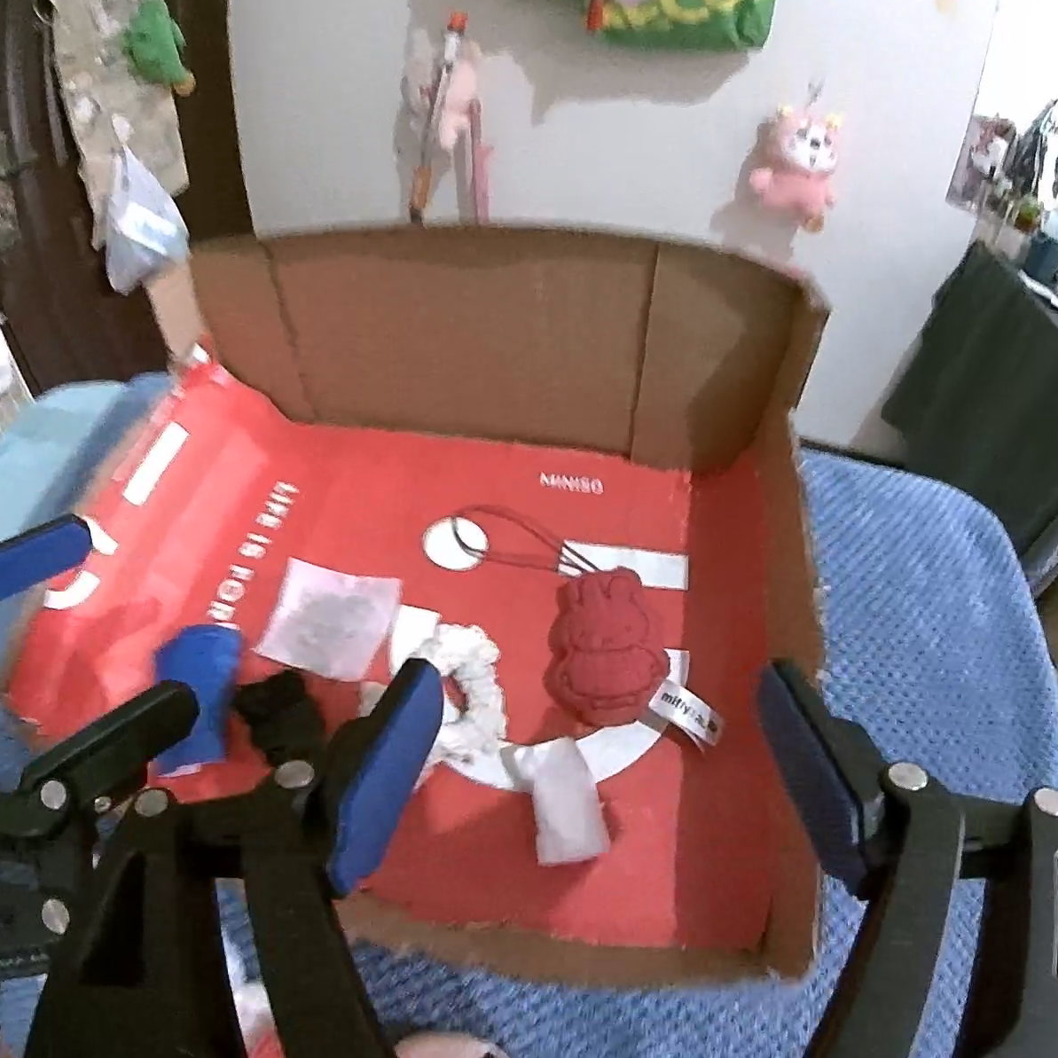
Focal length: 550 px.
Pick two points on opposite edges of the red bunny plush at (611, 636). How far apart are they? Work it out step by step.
Physical size ≈ 7.0 cm
Endpoints: (600, 727), (621, 567)
Apparent size = √((621 − 600)² + (727 − 567)²) = 161 px
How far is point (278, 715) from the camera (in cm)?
17.8
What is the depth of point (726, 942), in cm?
15.6
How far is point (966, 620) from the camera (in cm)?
26.8
